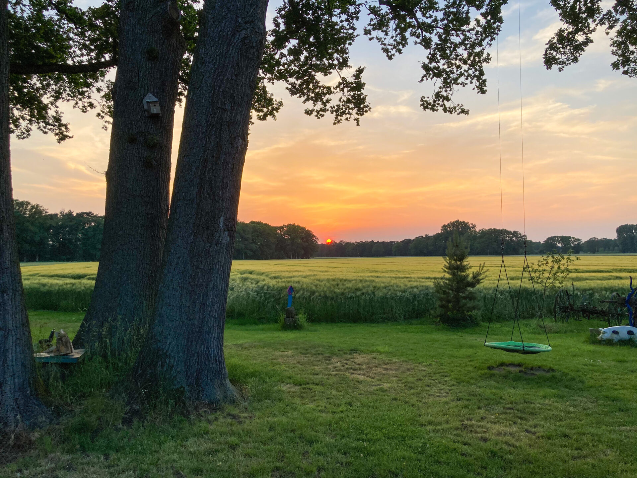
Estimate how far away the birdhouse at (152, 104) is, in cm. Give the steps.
Endpoints: (149, 93), (153, 116)
Real span: about 33.8 cm
Span in pixels = sqrt((153 - 149)^2 + (116 - 93)^2) = 23 px
Focal length: about 400 px
Distance = focal length * real span / span in pixels = 400 * 33.8 / 23 = 587.8 cm
